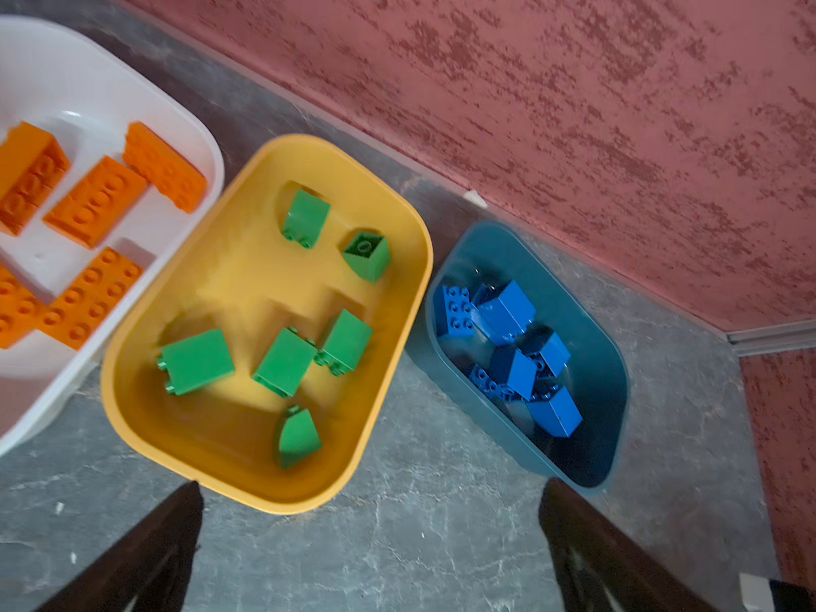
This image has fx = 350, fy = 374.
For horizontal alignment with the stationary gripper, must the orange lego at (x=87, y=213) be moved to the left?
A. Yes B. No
B
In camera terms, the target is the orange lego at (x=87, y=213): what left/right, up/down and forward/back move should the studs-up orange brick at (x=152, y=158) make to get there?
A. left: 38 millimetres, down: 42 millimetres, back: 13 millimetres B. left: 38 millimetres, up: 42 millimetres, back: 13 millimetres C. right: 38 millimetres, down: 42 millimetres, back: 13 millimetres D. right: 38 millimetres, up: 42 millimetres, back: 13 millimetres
A
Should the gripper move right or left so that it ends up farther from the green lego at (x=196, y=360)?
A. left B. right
B
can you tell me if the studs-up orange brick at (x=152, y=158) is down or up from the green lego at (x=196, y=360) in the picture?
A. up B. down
A
